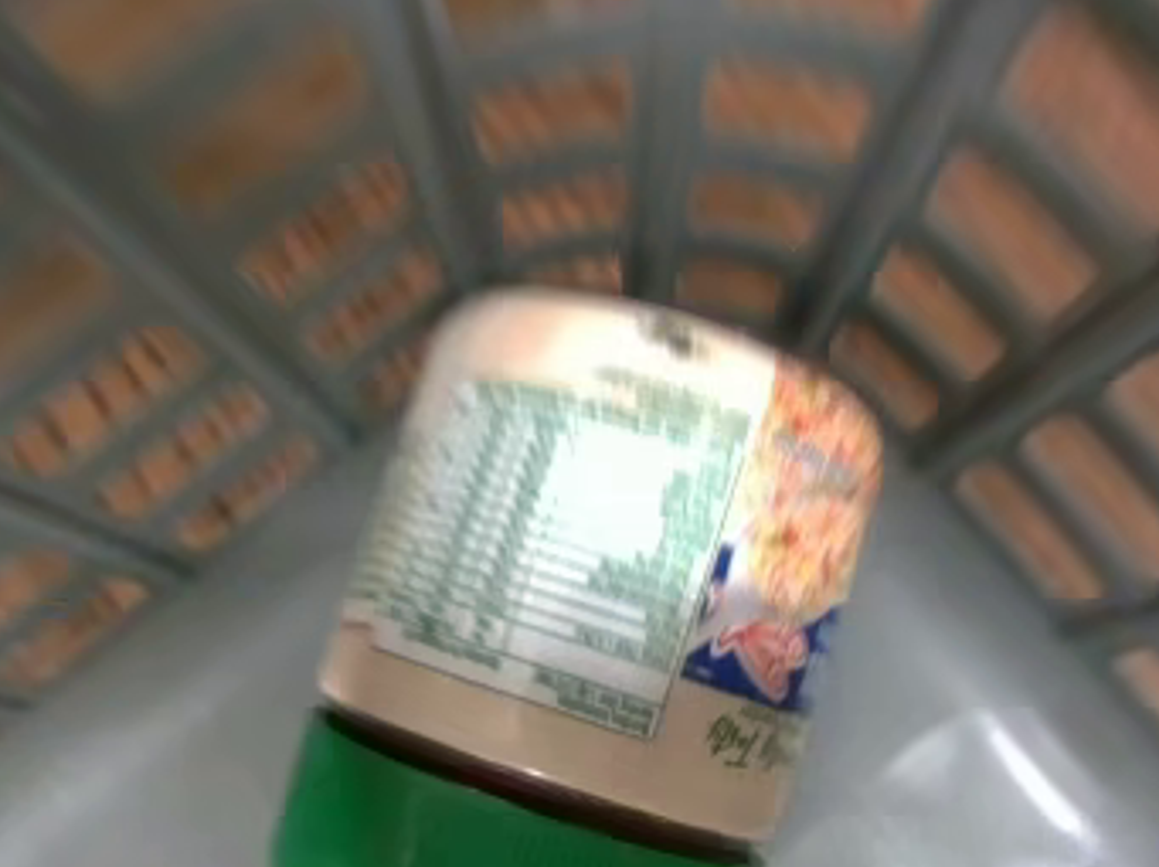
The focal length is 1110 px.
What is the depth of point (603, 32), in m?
0.12
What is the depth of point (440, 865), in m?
0.13
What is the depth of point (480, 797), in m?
0.13
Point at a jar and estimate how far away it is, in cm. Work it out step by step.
Pixel: (613, 542)
Edges: (354, 579), (803, 725)
Size in pixels = sqrt((803 - 354)^2 + (725 - 579)^2) = 472 px
Physical size ≈ 6.0 cm
Distance from the camera = focal length * physical size / size in pixels = 1110 * 6.0 / 472 = 14.1 cm
